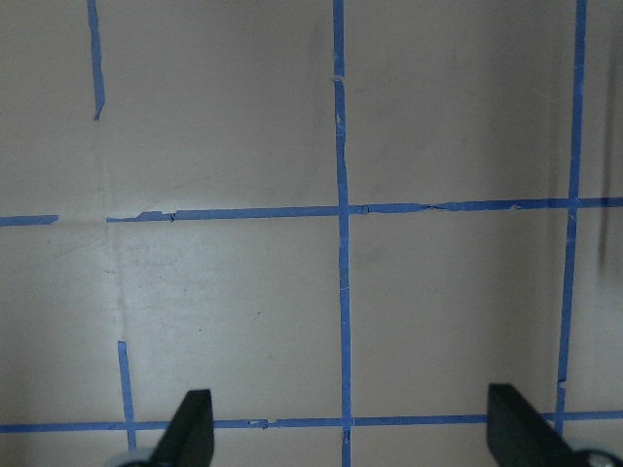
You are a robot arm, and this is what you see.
Q1. Need depth of the table located at [350, 433] from the camera.
[A] 51 cm
[B] 89 cm
A1. A

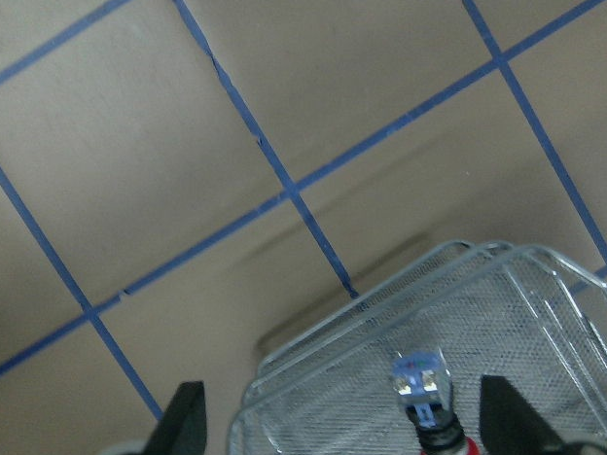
Q2. Need depth of point [272, 128] from the camera.
[A] 44 cm
[B] 207 cm
[C] 74 cm
[D] 124 cm
A2. A

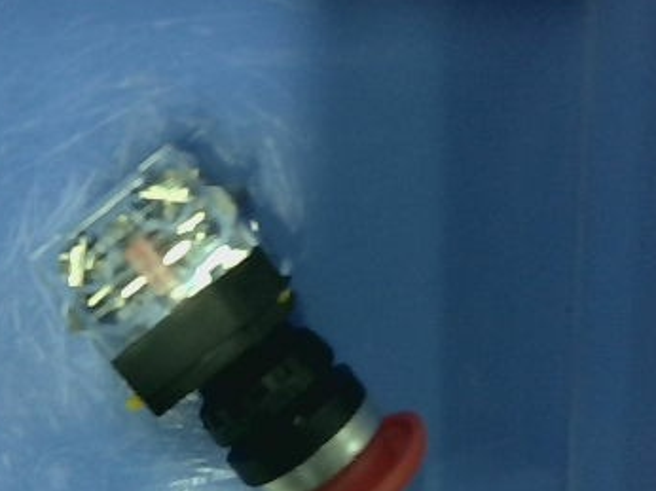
Q3. Need depth of the red cap located at [359, 482] from the camera.
[A] 17 cm
[B] 7 cm
[C] 26 cm
[D] 11 cm
A3. A

